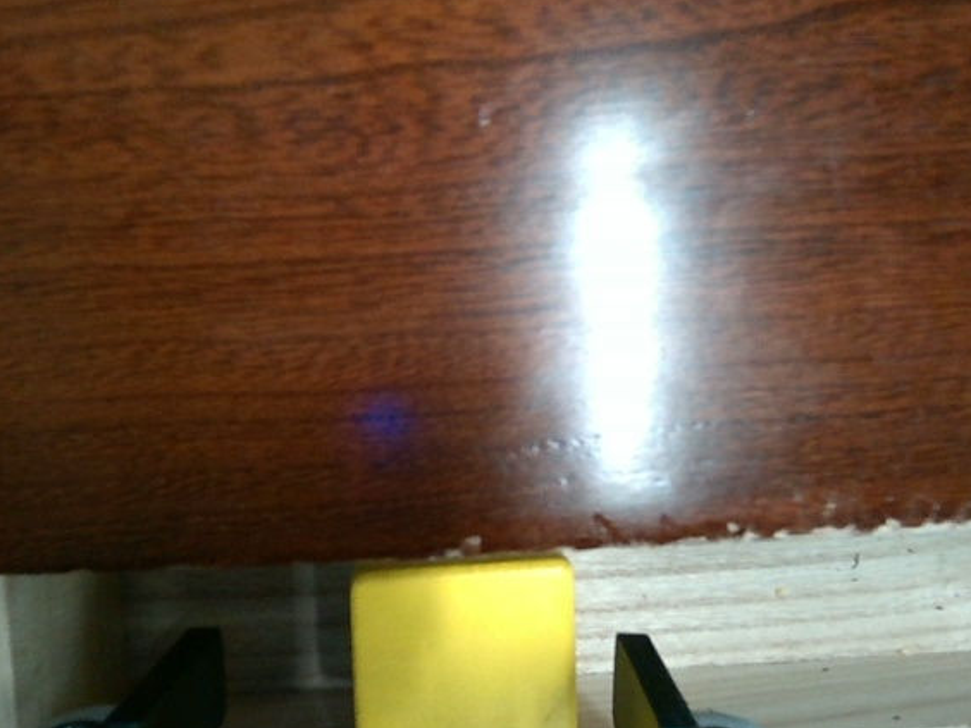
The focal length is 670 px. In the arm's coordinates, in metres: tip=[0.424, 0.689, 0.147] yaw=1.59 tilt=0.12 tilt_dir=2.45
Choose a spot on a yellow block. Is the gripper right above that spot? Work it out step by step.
Yellow block: pixel (465, 666)
Where the gripper would land: (425, 649)
Gap right in the image ≈ 0.009 m
Gap up in the image ≈ 0.001 m
Image right, in the arm's axes = (cos(yaw), sin(yaw)) = (cos(1.59), sin(1.59)) = (-0.019, 1.000)
Image up, in the arm's axes = (-sin(yaw), cos(yaw)) = (-1.000, -0.019)
Move = gap right × image right + gap up × image up = 0.009 × (-0.019, 1.000) + 0.001 × (-1.000, -0.019) = (-0.001, 0.009) m
New position = tip + move = (0.424, 0.689) + (-0.001, 0.009) = (0.423, 0.698) m
Length of the move = √((-0.001)² + 0.009²) = 0.009 m
Lined up (within 0.02 m)? 0.009 < 0.02, so yes
